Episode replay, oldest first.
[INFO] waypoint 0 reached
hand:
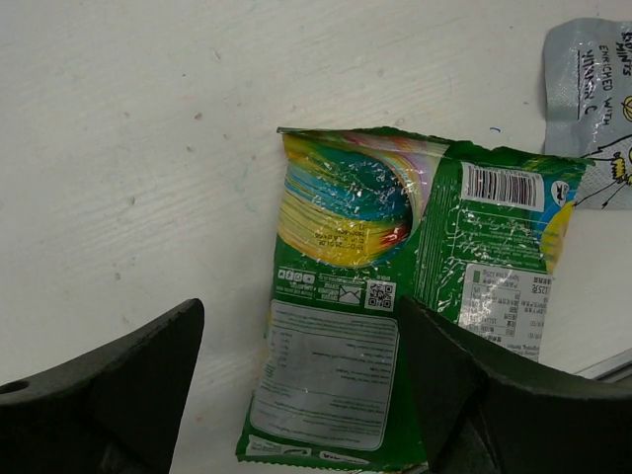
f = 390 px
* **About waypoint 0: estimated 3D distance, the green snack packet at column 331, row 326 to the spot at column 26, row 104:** 6.8 inches.
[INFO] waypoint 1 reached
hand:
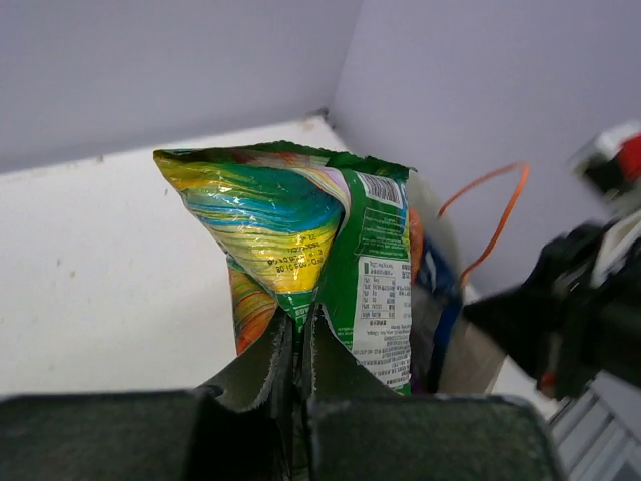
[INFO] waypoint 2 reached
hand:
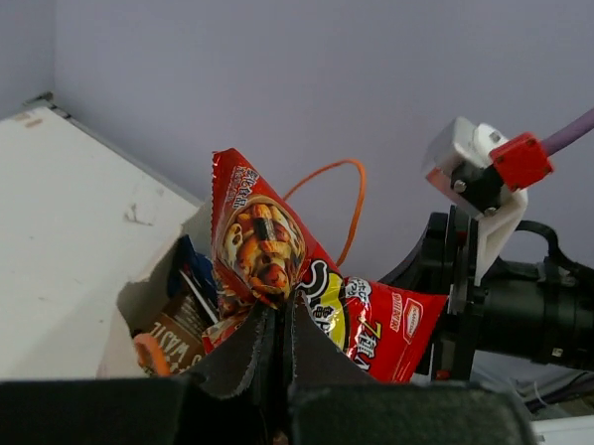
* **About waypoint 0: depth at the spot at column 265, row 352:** 6.5 inches.
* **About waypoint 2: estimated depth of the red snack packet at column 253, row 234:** 5.4 inches.
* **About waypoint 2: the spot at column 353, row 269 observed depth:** 27.4 inches.
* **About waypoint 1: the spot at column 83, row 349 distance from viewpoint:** 18.1 inches.
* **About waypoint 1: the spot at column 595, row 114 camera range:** 19.4 inches.
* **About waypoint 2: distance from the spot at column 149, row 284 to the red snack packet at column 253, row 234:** 6.7 inches.
